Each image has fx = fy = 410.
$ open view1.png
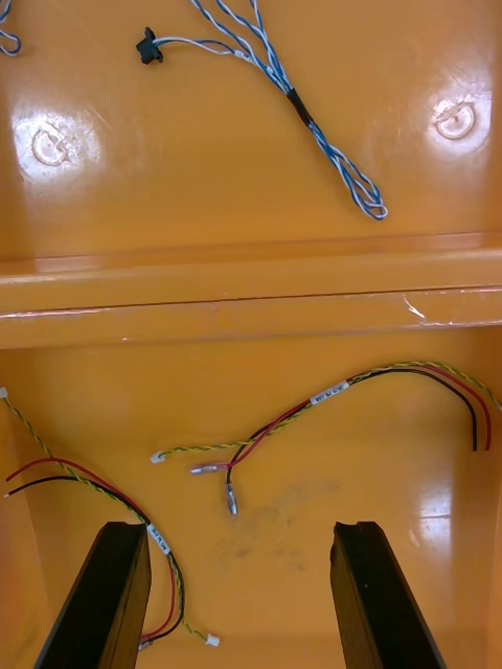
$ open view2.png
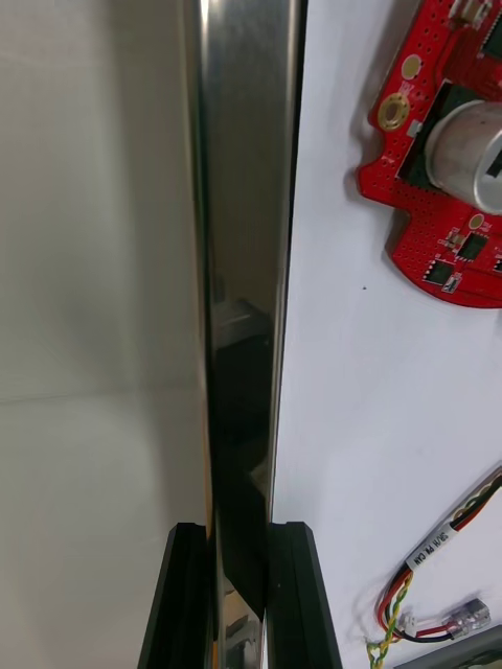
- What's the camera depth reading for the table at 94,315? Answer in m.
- About 0.093 m
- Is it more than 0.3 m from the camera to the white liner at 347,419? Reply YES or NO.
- NO
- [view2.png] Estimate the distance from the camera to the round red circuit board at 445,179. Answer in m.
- About 0.088 m
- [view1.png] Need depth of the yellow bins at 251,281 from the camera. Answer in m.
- About 0.163 m
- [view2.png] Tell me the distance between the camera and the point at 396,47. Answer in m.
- About 0.083 m
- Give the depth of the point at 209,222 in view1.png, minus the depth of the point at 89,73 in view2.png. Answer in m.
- 0.147 m
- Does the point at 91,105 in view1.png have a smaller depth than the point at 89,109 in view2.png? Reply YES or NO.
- NO
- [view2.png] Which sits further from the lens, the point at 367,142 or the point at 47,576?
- The point at 47,576
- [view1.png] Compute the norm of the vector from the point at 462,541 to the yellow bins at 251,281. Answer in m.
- About 0.230 m
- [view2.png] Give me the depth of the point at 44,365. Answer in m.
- About 0.096 m
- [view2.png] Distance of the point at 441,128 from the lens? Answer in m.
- About 0.087 m
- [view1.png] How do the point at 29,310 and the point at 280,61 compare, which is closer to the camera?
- The point at 29,310
